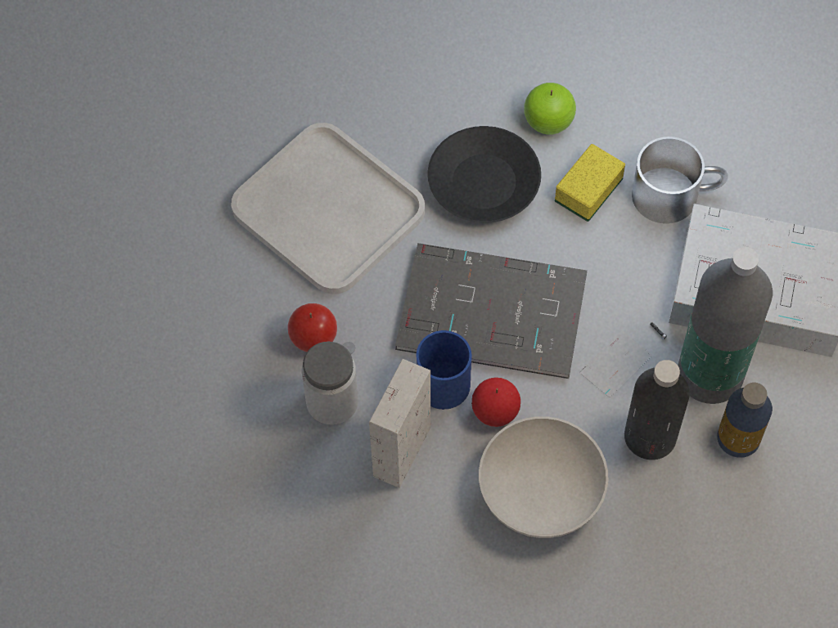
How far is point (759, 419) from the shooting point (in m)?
2.268

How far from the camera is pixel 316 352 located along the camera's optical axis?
230.0cm

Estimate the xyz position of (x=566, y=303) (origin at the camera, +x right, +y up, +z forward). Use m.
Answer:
(0.197, 0.014, 2.449)

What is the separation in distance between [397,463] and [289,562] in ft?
0.616

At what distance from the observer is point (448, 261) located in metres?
2.480

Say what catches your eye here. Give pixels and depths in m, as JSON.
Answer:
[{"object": "tray", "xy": [328, 208], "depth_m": 2.531}]

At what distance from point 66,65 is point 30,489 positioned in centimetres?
65.7

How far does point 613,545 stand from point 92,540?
65.6 cm

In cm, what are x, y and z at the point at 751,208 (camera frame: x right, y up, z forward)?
(45.8, 14.5, 252.8)

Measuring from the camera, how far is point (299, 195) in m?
2.541

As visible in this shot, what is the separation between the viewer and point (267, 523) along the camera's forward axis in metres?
2.321

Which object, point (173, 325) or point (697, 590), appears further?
point (173, 325)

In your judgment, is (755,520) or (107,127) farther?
(107,127)

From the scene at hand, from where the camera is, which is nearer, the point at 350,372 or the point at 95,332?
the point at 350,372

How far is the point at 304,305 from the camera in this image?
2.407 m

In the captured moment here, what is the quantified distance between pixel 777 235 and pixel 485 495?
0.533 meters

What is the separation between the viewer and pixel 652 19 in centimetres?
267.8

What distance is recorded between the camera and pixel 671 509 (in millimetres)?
2326
